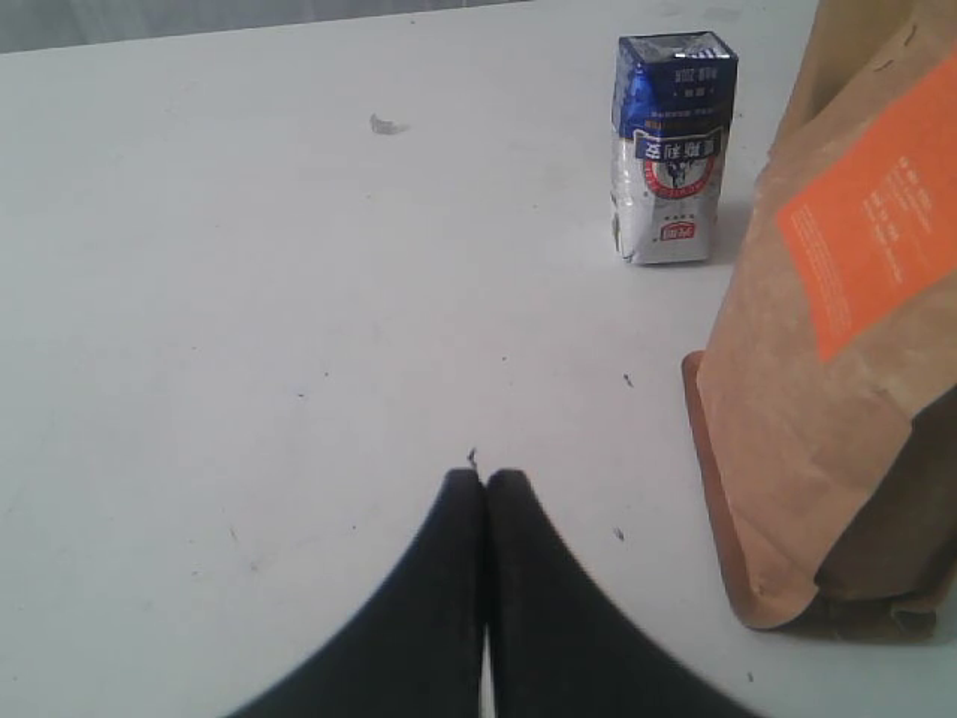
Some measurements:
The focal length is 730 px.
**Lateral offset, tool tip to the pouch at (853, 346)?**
The lateral offset of the pouch at (853, 346) from the gripper fingertips is 87 millimeters right.

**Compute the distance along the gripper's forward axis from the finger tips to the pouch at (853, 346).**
Along where the gripper points, the separation between its tips and the pouch at (853, 346) is 61 millimeters.

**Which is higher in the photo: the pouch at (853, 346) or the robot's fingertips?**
The pouch at (853, 346) is higher in the photo.

